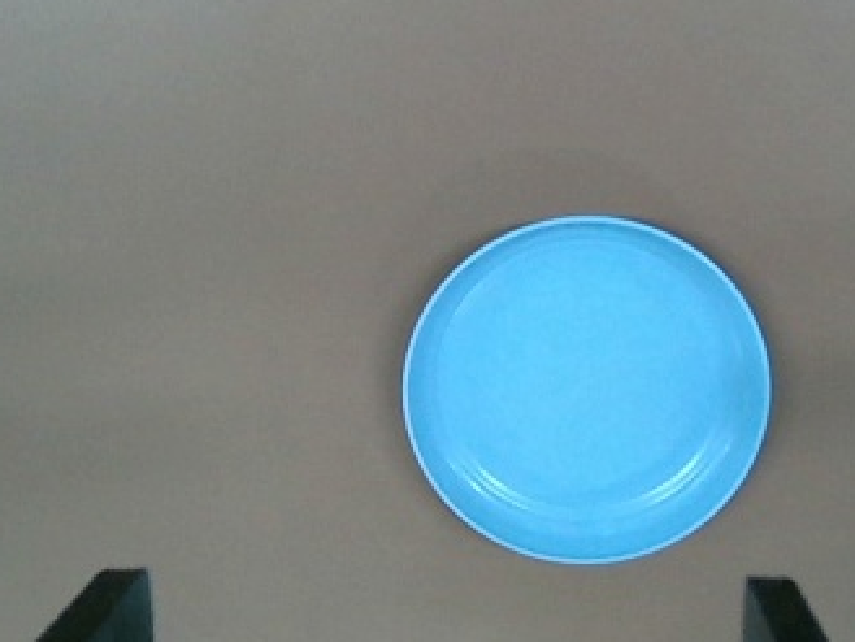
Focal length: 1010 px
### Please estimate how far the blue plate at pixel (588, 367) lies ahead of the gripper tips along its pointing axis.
In the gripper's forward direction, the gap from the tips to the blue plate at pixel (588, 367) measures 39.0cm.

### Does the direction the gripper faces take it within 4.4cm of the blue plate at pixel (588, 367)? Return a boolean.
false

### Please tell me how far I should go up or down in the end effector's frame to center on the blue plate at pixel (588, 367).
The up/down move of the end effector in its own frame that lines it up with the blue plate at pixel (588, 367) is 5.9cm down.

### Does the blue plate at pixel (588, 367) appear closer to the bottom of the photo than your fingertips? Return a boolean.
False.

